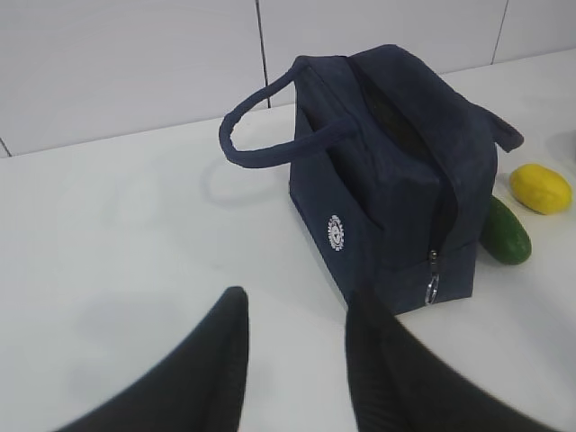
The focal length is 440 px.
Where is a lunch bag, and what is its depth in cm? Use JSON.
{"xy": [391, 155], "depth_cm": 34.1}
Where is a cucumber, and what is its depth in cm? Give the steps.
Location: (505, 238)
Opposite edges: (486, 248), (517, 220)
Size in the image = √((517 − 486)² + (248 − 220)²) = 42 px
Physical size ≈ 4.3 cm
Depth = focal length × physical size / size in the image = 440 × 4.3 / 42 = 45.0 cm
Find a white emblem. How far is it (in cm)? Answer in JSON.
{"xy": [335, 225], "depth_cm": 42.7}
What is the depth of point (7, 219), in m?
0.566
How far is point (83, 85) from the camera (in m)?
0.615
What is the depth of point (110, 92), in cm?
63.2
